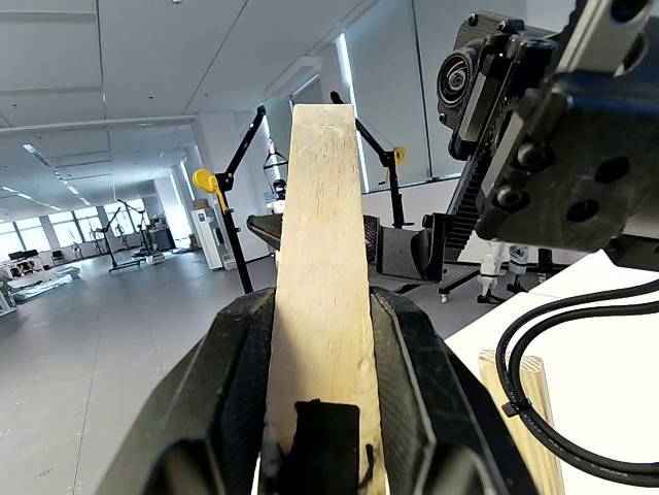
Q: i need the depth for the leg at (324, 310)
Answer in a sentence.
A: The range from the camera to the leg at (324, 310) is 8.7 cm.
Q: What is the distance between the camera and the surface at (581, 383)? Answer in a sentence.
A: From where the picture was taken, the surface at (581, 383) is about 48.3 cm away.
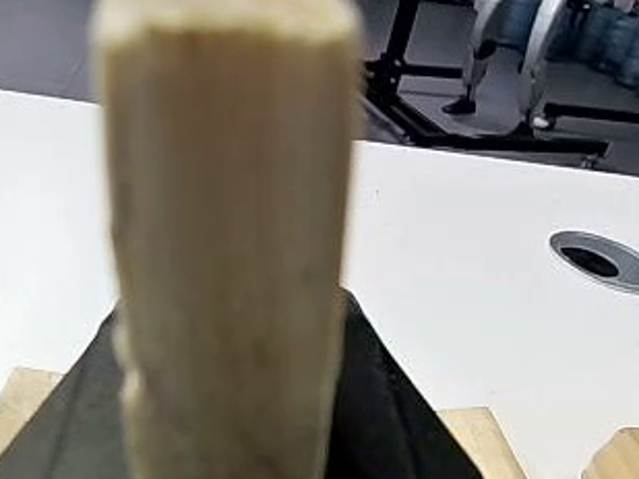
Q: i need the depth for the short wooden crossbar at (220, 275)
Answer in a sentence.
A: The range from the camera to the short wooden crossbar at (220, 275) is 4.9 cm.
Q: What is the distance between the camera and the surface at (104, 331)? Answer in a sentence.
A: From where the picture was taken, the surface at (104, 331) is about 6.4 cm away.
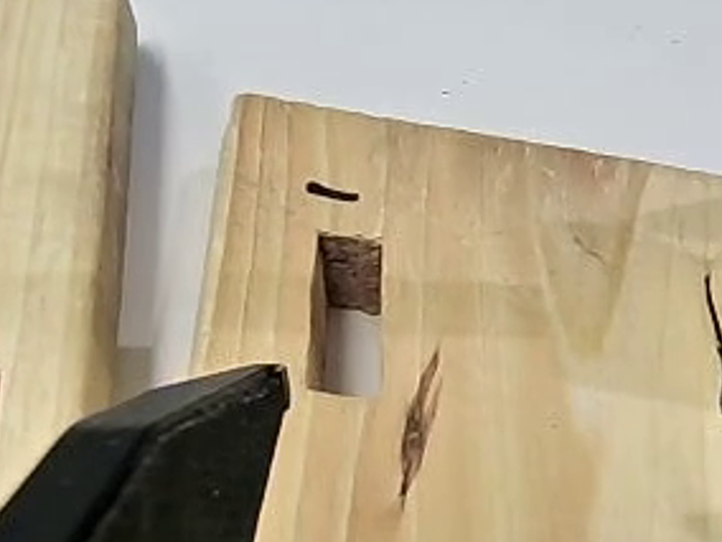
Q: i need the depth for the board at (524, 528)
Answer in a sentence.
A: The range from the camera to the board at (524, 528) is 13.6 cm.
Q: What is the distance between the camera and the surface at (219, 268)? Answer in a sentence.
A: From where the picture was taken, the surface at (219, 268) is about 15.9 cm away.
